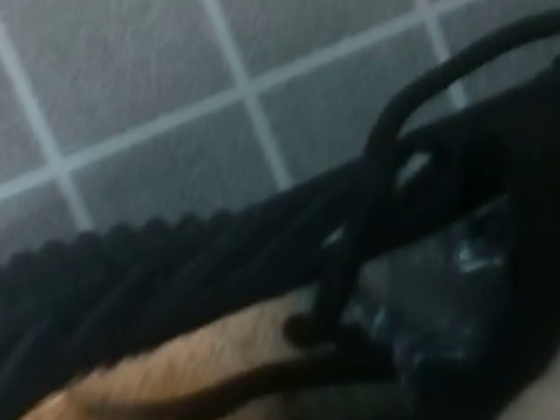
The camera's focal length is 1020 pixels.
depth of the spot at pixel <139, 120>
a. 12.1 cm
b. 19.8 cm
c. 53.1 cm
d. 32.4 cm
b.
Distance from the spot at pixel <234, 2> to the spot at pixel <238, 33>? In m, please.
0.006 m
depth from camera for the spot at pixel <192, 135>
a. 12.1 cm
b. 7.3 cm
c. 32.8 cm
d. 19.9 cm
d.
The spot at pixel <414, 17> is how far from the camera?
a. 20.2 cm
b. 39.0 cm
a.
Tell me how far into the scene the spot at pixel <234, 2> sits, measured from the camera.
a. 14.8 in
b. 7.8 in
b.
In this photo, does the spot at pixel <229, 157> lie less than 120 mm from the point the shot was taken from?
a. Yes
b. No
b.
